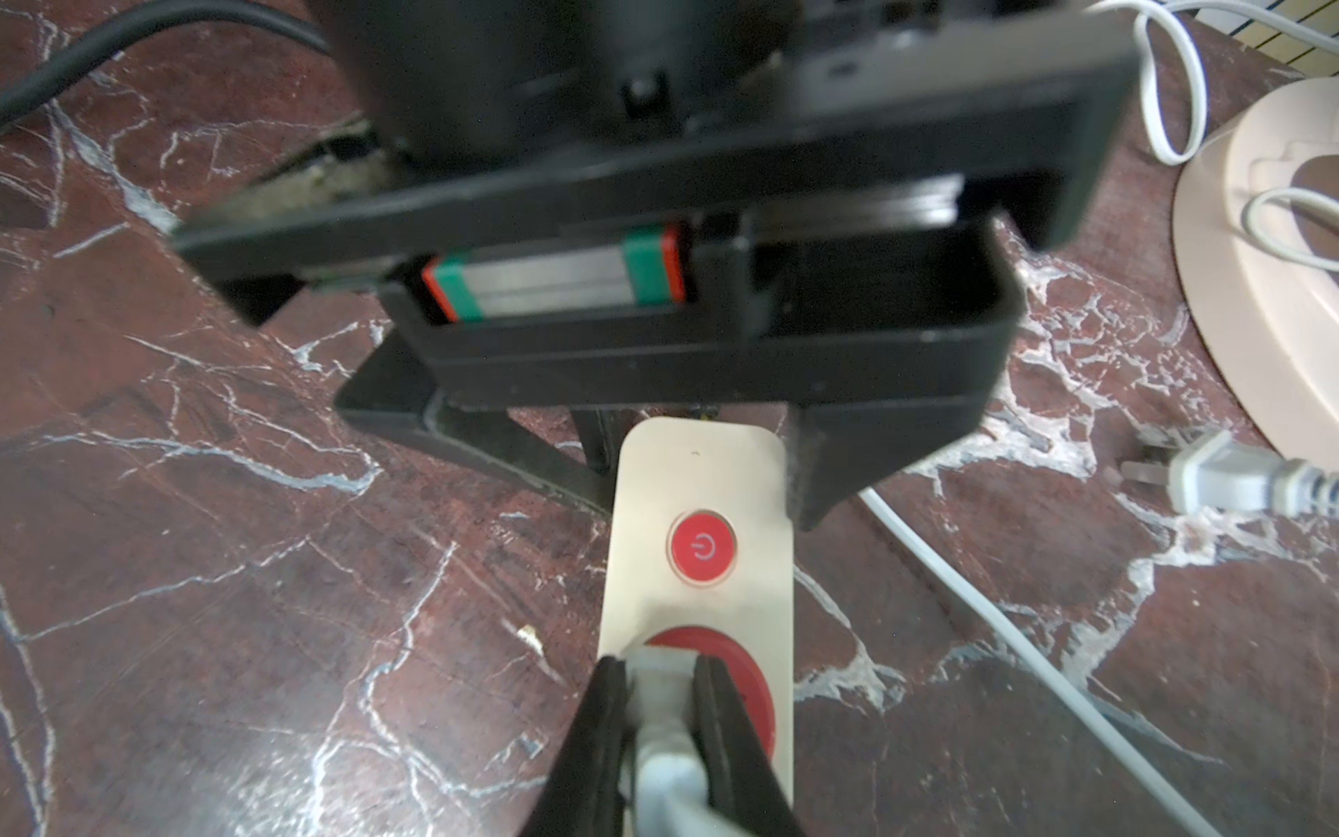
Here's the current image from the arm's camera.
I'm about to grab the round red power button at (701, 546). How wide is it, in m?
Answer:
0.016 m.
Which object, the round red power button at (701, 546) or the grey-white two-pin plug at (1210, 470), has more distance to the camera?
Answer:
The grey-white two-pin plug.
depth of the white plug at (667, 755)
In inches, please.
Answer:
2.6 in.
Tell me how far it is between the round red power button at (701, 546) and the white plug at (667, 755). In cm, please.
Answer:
5.1 cm.
